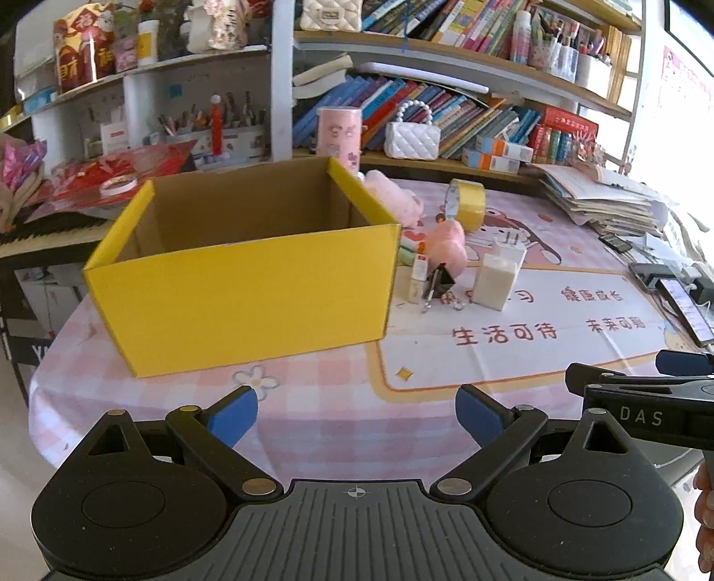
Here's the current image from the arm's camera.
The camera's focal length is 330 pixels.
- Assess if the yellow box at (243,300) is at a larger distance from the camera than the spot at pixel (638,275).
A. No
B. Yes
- A. No
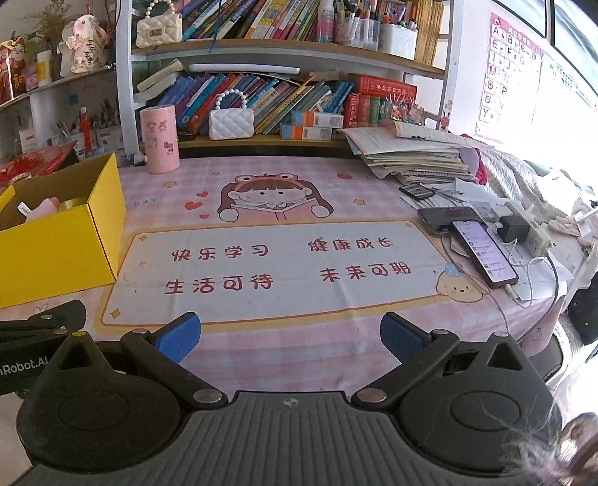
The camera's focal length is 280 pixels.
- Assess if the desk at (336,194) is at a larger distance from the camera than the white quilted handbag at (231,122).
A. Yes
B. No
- B. No
